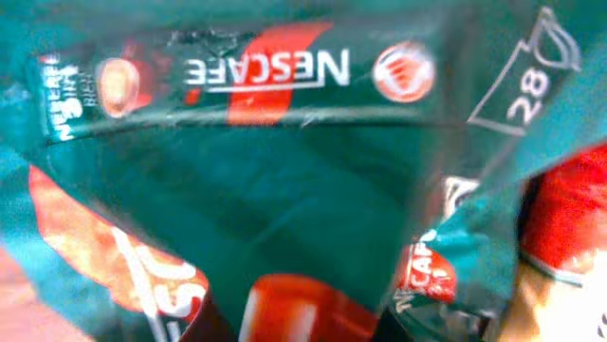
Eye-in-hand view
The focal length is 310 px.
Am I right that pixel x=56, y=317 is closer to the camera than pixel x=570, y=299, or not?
no

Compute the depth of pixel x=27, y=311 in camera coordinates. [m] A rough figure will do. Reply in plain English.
Depth: 0.18 meters.

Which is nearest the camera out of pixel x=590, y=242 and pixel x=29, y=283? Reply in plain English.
Pixel x=590, y=242 is closest.

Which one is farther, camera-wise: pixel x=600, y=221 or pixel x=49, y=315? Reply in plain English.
I think pixel x=49, y=315.

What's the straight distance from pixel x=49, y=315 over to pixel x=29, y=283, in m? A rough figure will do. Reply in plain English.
About 0.02 meters.

